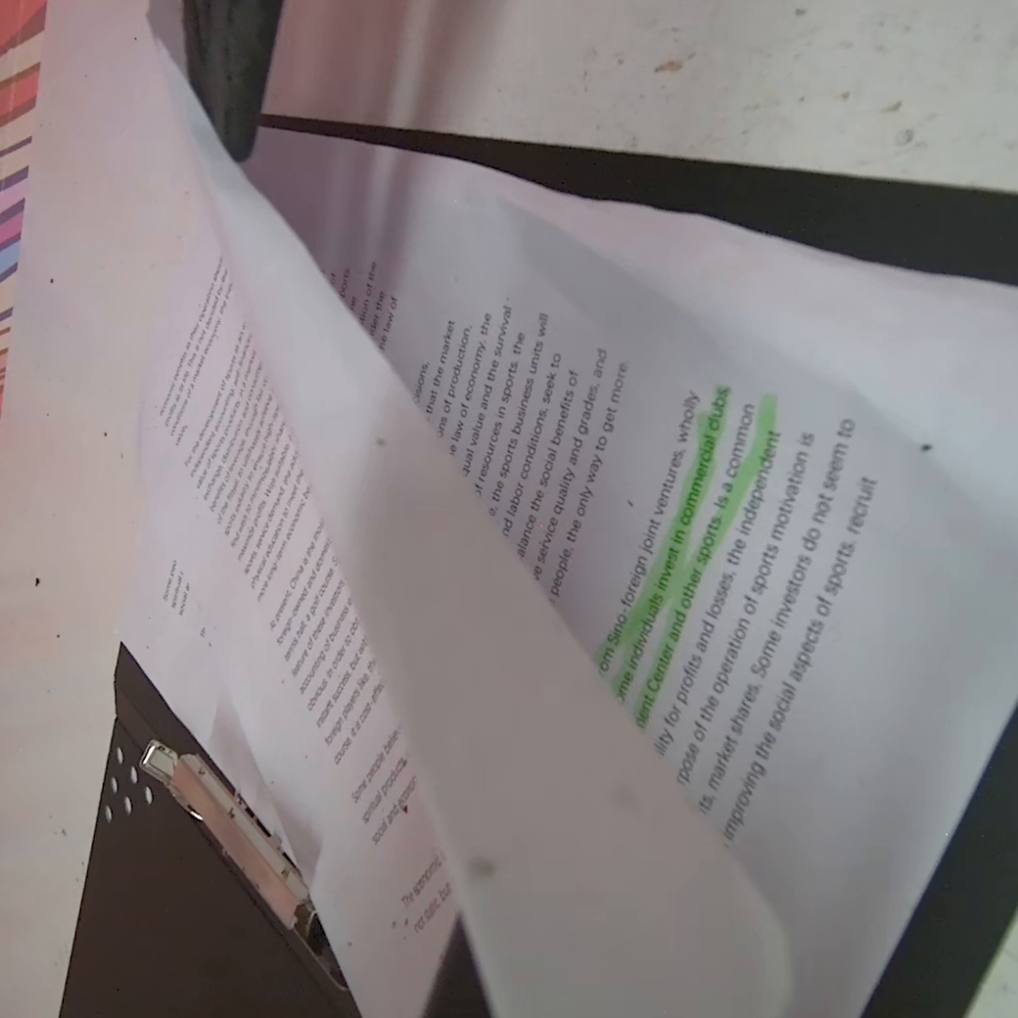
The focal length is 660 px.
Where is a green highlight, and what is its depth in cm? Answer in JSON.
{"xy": [757, 462], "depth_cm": 13.6}
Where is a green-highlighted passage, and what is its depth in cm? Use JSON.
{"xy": [671, 584], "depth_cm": 14.6}
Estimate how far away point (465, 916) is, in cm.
7.5
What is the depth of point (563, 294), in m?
0.164
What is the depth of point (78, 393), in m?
0.343
